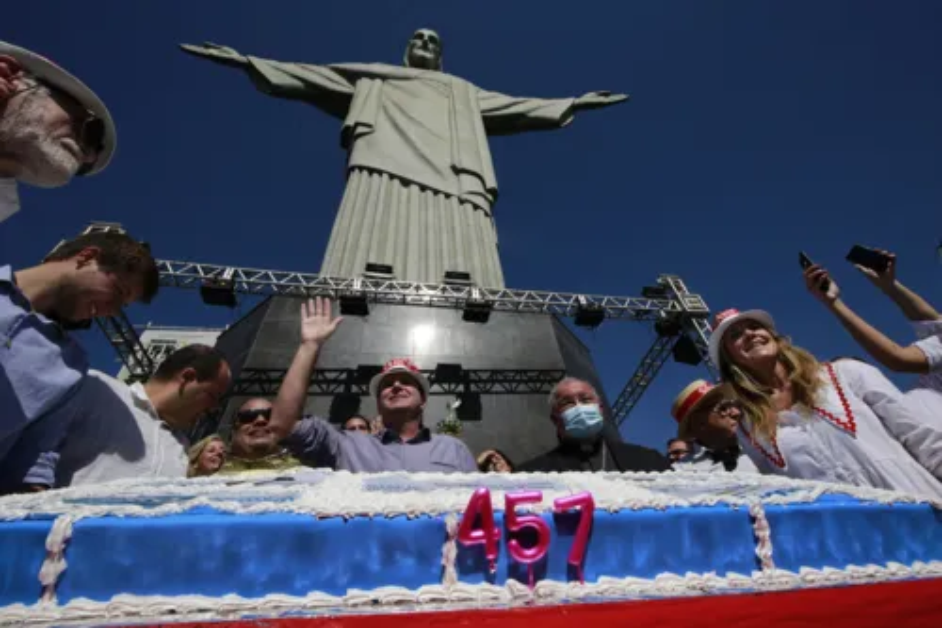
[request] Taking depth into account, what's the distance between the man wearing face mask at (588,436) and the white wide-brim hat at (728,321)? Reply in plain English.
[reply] ~0.83 meters
